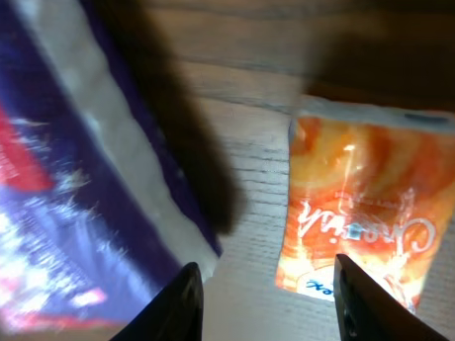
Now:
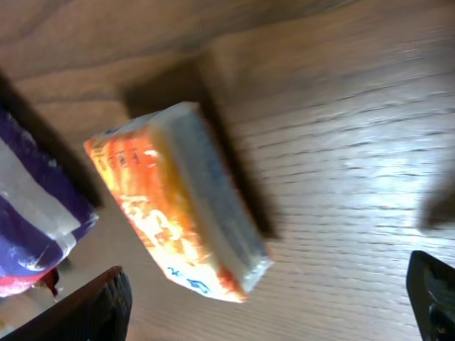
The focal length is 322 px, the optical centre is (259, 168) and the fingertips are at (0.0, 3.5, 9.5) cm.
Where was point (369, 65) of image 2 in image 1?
out of view
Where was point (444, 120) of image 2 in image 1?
out of view
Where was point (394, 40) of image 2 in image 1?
out of view
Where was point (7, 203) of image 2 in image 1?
[154, 228]
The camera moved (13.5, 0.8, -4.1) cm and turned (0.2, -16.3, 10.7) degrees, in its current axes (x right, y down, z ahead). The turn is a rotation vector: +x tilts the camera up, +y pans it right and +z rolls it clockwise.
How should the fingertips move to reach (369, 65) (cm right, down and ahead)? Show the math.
Match in image 1: out of view, so can't triangulate
Depth by eye ≈ 8.5 cm
Right of the camera = (x − centre x) × depth / focal length = (369 − 259) × 8.5 / 322 = 2.9 cm
Down from the camera = (y − centre y) × depth / focal length = (65 − 168) × 8.5 / 322 = -2.7 cm
From the fingertips = (right, down, depth) − fingertips = (2.9, -2.7, 8.5) − (0.0, 3.5, 9.5) = (2.9, -6.2, -1.0) cm
If I closed now, would that point be between the fingertips? no
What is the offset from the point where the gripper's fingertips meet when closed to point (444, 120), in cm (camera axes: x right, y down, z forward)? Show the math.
Match in image 1: out of view, so can't triangulate
Depth by eye ≈ 8.3 cm
Right of the camera = (x − centre x) × depth / focal length = (444 − 259) × 8.3 / 322 = 4.8 cm
Down from the camera = (y − centre y) × depth / focal length = (120 − 168) × 8.3 / 322 = -1.2 cm
From the fingertips = (right, down, depth) − fingertips = (4.8, -1.2, 8.3) − (0.0, 3.5, 9.5) = (4.8, -4.7, -1.2) cm
If I closed now, would that point be between the fingertips? no
